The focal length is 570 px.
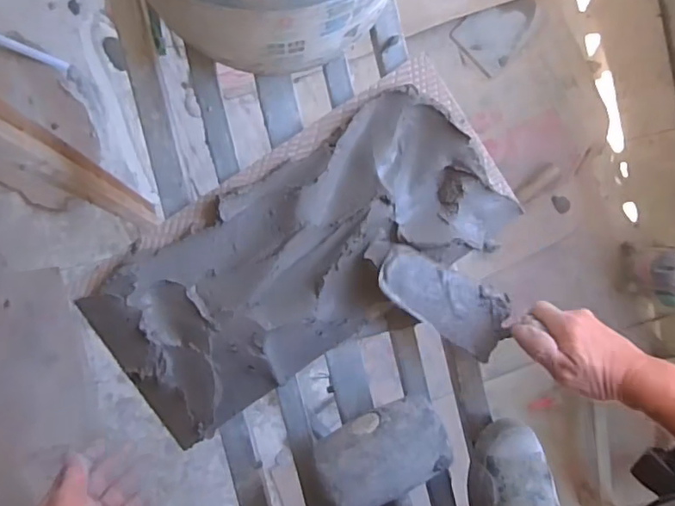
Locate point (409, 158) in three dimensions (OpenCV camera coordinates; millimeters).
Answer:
(75, -98, 589)

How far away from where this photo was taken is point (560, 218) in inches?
49.72

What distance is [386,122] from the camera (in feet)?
1.92

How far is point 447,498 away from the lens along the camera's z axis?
625mm

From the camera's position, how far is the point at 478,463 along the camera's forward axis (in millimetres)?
599

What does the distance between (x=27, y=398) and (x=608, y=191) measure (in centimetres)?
134.8

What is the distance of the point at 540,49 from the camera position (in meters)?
1.24

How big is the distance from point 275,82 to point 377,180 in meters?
0.15

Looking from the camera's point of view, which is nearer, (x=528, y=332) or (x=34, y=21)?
(x=528, y=332)

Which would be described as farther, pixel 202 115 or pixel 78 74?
pixel 78 74

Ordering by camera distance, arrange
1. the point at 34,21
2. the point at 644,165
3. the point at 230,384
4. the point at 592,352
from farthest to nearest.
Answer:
the point at 644,165, the point at 34,21, the point at 230,384, the point at 592,352

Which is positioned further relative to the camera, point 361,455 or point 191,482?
point 191,482

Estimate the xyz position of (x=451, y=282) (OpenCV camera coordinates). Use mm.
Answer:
(118, 31, 586)

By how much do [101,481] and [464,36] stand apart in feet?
3.57

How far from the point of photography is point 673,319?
1331mm

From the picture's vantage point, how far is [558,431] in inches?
52.30

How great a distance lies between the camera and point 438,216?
59.1 cm

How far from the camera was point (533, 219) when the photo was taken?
49.34 inches

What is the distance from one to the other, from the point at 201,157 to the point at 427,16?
76.9 cm

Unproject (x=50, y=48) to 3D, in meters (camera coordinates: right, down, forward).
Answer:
(-0.577, -0.411, 1.170)

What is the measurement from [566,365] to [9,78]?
1168mm

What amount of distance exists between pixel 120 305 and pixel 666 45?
4.312 ft

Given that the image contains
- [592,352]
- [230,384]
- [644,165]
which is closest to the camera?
[592,352]
